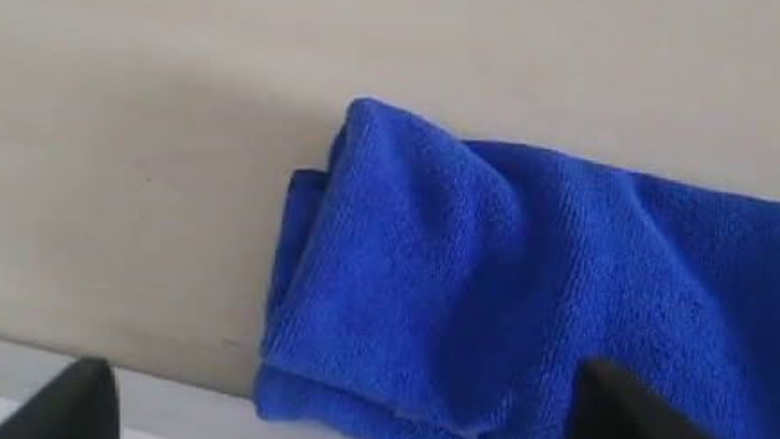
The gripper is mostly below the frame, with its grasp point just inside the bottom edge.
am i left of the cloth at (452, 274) yep
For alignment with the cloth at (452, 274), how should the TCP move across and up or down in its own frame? right: 2.6 cm and down: 2.3 cm
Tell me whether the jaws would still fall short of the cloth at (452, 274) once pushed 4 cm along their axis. yep
